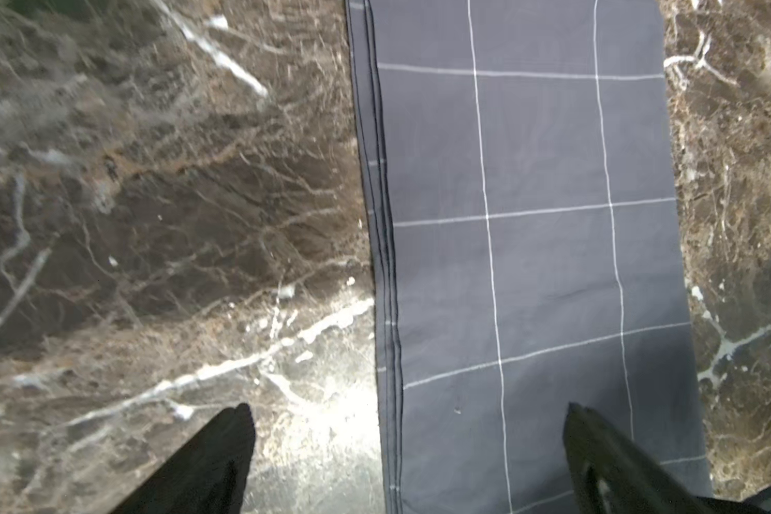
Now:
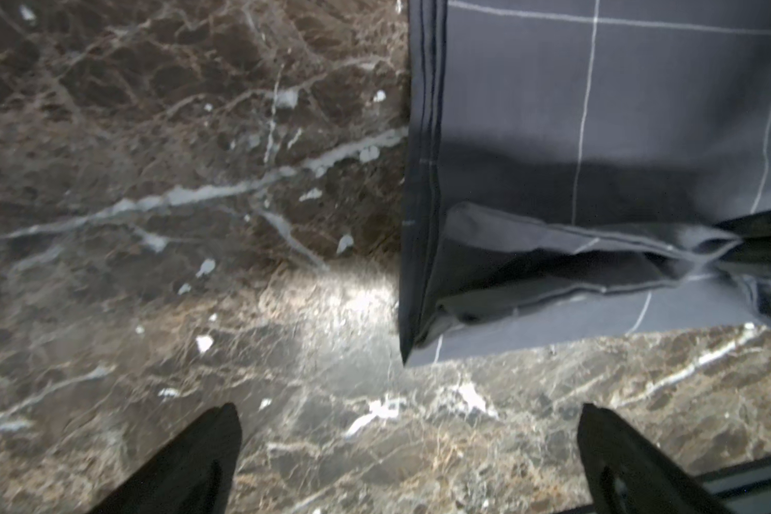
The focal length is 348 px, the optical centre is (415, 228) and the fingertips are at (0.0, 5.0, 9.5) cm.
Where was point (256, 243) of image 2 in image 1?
[263, 400]
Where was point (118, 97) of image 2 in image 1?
[168, 306]
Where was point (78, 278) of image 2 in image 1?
[120, 451]
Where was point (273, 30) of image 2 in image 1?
[278, 249]
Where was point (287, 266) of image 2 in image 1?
[286, 415]
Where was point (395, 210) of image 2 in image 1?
[366, 359]
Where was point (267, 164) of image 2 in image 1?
[272, 339]
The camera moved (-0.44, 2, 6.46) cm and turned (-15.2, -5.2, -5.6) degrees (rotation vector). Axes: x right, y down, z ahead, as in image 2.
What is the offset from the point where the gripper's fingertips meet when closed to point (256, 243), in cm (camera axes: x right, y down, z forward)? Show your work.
In image 1: (263, 400)
Lens distortion: small
Without the rotation = (263, 400) rotated by (15.2, 5.2, 5.6) degrees = (300, 281)
Parallax in x = 300 - 256 = 44 px
Pixels from centre = 300 - 415 = -115 px
Depth = (focal length · move right - pixels from centre · move ahead) / parallax = (348 · (-0.44) - (-115) · 6.46) / 44 = (-153.12 - (-742.9)) / 44 = 589.78 / 44 = 13.4 cm
Right of the camera = (x - centre x) · depth / focal length = (256 - 415) · 13.4 / 348 = -6.1 cm
Down from the camera = (y - centre y) · depth / focal length = (243 - 228) · 13.4 / 348 = 0.6 cm
Offset = (right, down, depth) - fingertips = (-6.1, 0.6, 13.4) - (0.0, 5.0, 9.5) = (-6.1, -4.4, 3.9) cm
Between the fingers? no
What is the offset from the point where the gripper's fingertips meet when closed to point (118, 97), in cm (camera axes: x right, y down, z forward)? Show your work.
In image 1: (168, 306)
Lens distortion: small
Without the rotation = (168, 306) rotated by (15.2, 5.2, 5.6) degrees = (214, 190)
Parallax in x = 214 - 118 = 96 px
Pixels from centre = 214 - 415 = -201 px
Depth = (focal length · move right - pixels from centre · move ahead) / parallax = (348 · (-0.44) - (-201) · 6.46) / 96 = (-153.12 - (-1298.46)) / 96 = 1145.34 / 96 = 11.9 cm
Right of the camera ≈ -10.2 cm
Down from the camera ≈ -4.3 cm
Offset = (right, down, depth) - fingertips = (-10.2, -4.3, 11.9) - (0.0, 5.0, 9.5) = (-10.2, -9.3, 2.4) cm
Between the fingers? no
